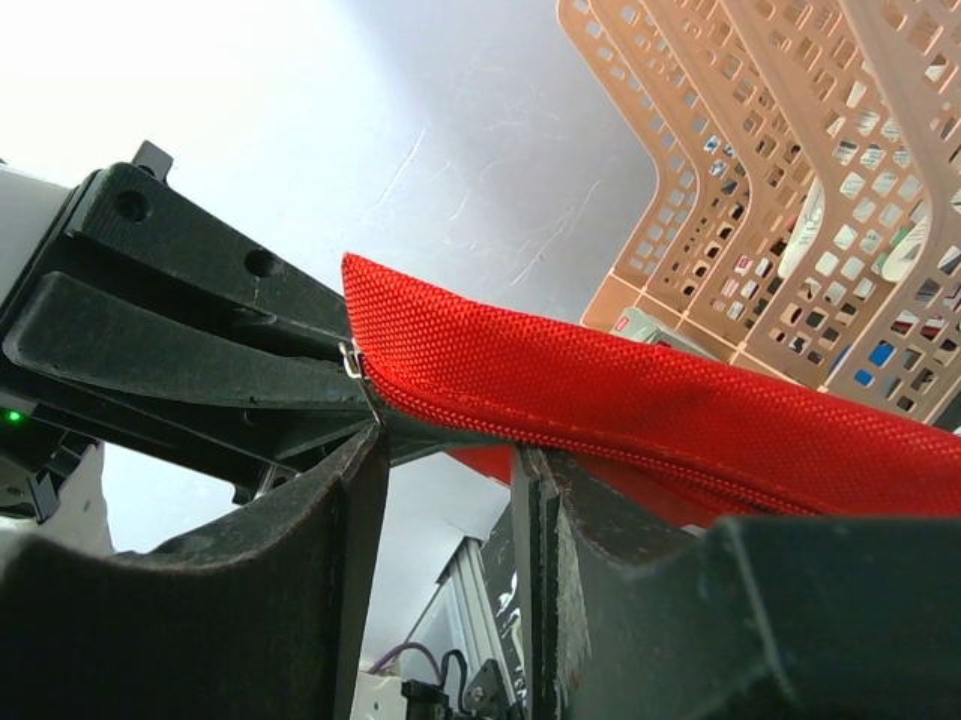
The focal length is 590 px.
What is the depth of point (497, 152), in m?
0.675
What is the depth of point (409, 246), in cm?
70.1
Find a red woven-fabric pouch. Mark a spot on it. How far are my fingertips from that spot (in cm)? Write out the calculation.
Where the fingertips would meet: at (449, 432), depth ≈ 14.9 cm
Red woven-fabric pouch: at (745, 441), depth ≈ 11.7 cm
Forward = object depth - fingertip depth = 11.7 - 14.9 = -3.2 cm
Right of the fingertips ≈ 6.1 cm
Down from the fingertips ≈ -0.2 cm
Straight-line distance = √(forward² + right² + down²) = √((-3.2)² + 6.1² + (-0.2)²) = 6.9 cm
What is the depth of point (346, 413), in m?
0.165
